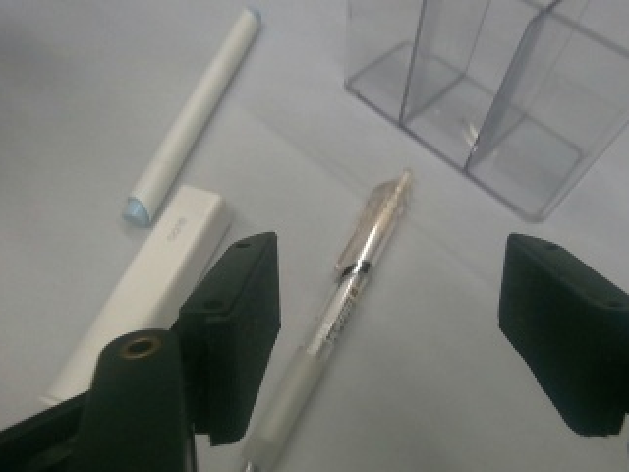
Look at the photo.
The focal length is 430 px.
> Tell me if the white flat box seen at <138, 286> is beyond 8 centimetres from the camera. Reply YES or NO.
YES
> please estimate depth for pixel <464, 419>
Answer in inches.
Depth: 5.9 inches.
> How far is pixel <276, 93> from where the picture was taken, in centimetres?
It's about 23.0 centimetres away.
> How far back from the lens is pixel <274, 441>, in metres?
It's roughly 0.147 metres from the lens.
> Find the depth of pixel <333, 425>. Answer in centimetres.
Its depth is about 15.0 centimetres.
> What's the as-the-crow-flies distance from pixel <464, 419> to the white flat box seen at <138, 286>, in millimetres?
It comes to 125 millimetres.
